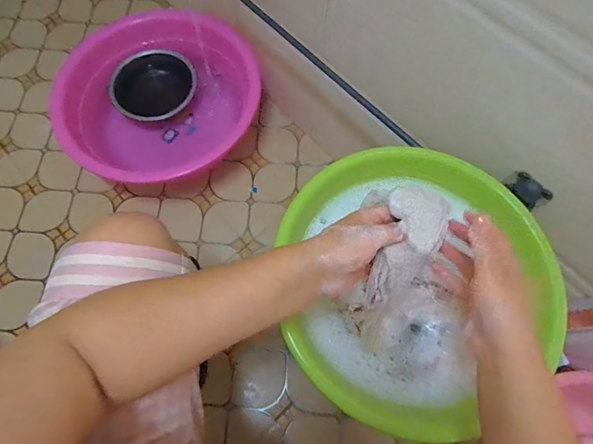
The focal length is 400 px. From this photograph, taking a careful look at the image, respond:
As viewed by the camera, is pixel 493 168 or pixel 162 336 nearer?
pixel 162 336

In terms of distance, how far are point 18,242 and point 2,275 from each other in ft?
0.241

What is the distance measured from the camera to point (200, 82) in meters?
0.945

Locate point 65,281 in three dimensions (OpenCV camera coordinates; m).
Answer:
(-0.234, 0.059, 0.408)

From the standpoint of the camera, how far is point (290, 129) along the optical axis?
1002 mm

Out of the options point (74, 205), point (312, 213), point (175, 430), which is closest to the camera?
point (175, 430)

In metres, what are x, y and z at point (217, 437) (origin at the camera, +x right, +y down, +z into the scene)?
(-0.146, 0.390, 0.782)

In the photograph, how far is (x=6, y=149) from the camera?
963mm

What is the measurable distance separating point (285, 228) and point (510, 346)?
0.281 meters

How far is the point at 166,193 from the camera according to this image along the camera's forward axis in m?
0.949

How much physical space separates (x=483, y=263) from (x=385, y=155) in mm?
225

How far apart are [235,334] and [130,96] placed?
0.782 m

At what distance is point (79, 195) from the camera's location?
94.1cm

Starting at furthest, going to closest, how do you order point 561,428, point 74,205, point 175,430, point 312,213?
point 74,205 → point 312,213 → point 175,430 → point 561,428

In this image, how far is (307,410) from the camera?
2.625ft

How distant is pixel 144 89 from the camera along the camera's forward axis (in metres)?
0.964

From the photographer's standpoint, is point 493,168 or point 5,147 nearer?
point 493,168

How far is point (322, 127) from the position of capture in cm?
99.2

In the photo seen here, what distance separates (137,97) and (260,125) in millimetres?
312

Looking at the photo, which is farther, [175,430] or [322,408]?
[322,408]

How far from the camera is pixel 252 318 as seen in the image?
1.259 feet

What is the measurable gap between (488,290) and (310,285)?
15.6 cm

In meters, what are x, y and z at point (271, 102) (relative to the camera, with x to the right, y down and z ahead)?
(-0.064, -0.307, 0.999)
